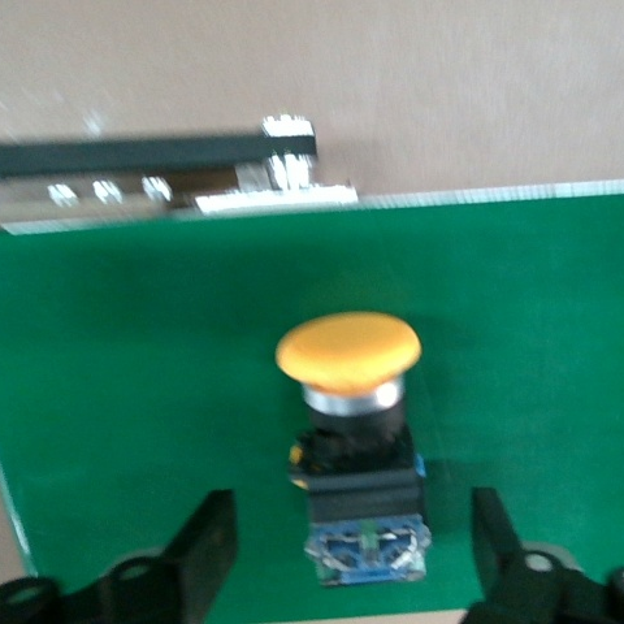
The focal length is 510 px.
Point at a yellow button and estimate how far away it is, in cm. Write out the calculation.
Pixel: (346, 354)
Opposite edges: (281, 368), (417, 340)
Span in pixels = √((417 − 281)² + (368 − 340)²) = 139 px
Physical span ≈ 4.0 cm
Depth = focal length × physical span ÷ span in pixels = 510 × 4.0 ÷ 139 = 14.7 cm
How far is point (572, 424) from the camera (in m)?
0.166
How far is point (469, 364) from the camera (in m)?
0.161
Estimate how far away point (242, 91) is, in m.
0.203
